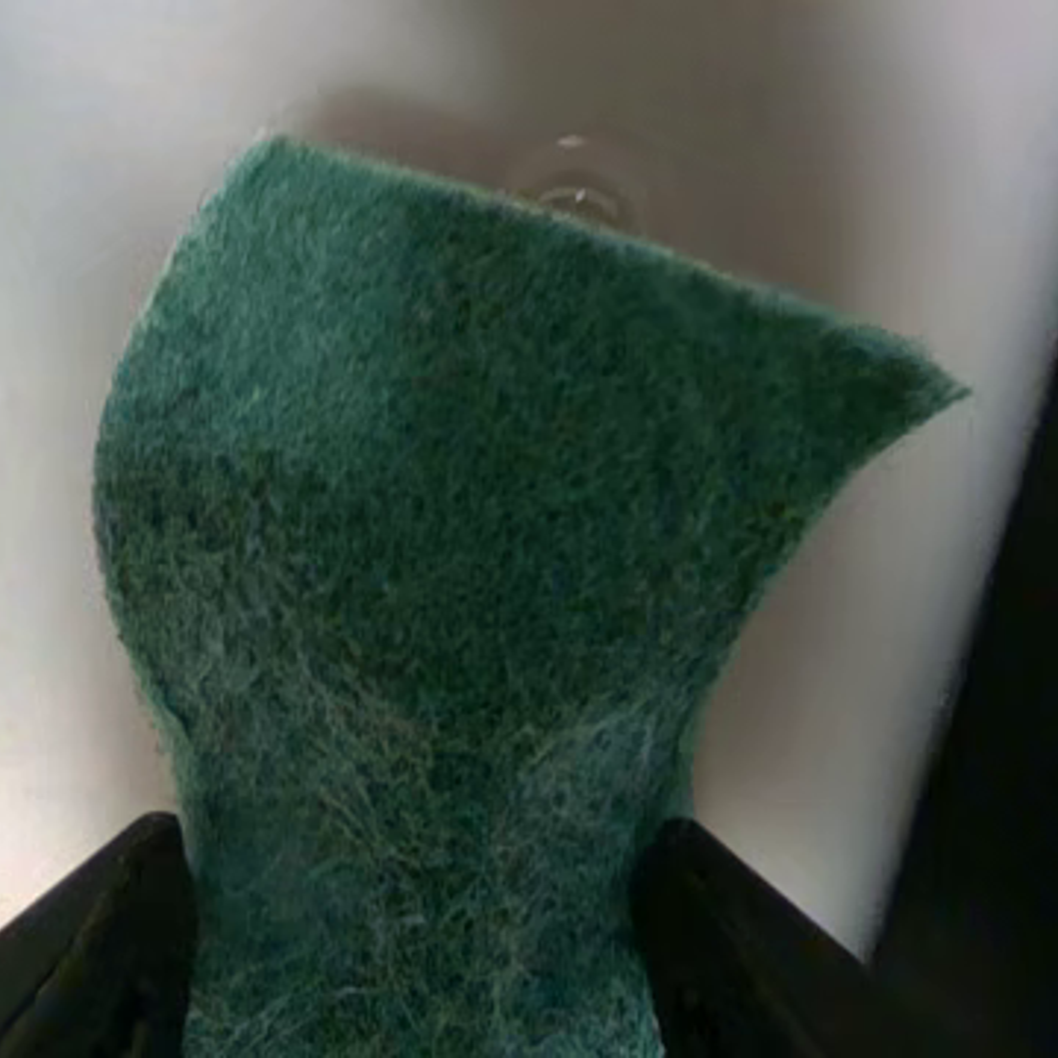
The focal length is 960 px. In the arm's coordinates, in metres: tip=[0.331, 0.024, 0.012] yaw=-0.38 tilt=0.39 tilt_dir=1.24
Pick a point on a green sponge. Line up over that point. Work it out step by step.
Green sponge: at (486, 442)
Going straight down, the gripper lands at: (410, 867)
Error right in the image ~ 0.006 m
Error up in the image ~ 0.042 m
Image right, in the arm's axes = (cos(yaw), sin(yaw)) = (cos(-0.38), sin(-0.38)) = (0.929, -0.371)
Image up, in the arm's axes = (-sin(yaw), cos(yaw)) = (0.371, 0.929)
Move = error right * image right + error up * image up = 0.006 * (0.929, -0.371) + 0.042 * (0.371, 0.929) = (0.021, 0.037) m
Goal = tip + move = (0.331, 0.024) + (0.021, 0.037) = (0.352, 0.061) m
Distance to move = sqrt(0.021**2 + 0.037**2) = 0.043 m
Lined up before the move (within 0.02 m)? 0.043 >= 0.02, so no
